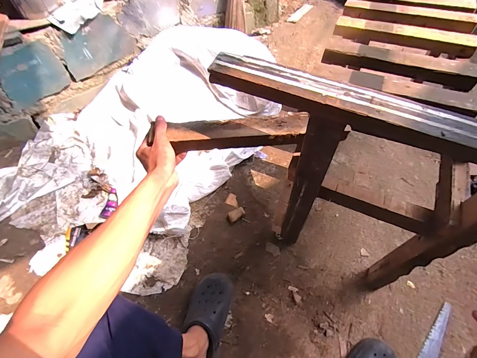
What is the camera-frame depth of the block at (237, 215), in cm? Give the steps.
Opposite edges: (227, 219), (244, 210)
Physical span parallel to the image plane ≈ 6.7 cm
Span in the image = √((244 − 227)² + (219 − 210)²) = 19 px
Focal length ≈ 270 px
Depth = focal length × physical span / span in the image = 270 × 6.7 / 19 = 95.2 cm
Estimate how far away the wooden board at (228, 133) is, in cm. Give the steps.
Opposite edges: (167, 138), (306, 127)
Physical span parallel to the image plane ≈ 26.9 cm
Span in the image = √((306 − 167)² + (138 − 127)²) = 139 px
Depth = focal length × physical span / span in the image = 270 × 26.9 / 139 = 52.3 cm
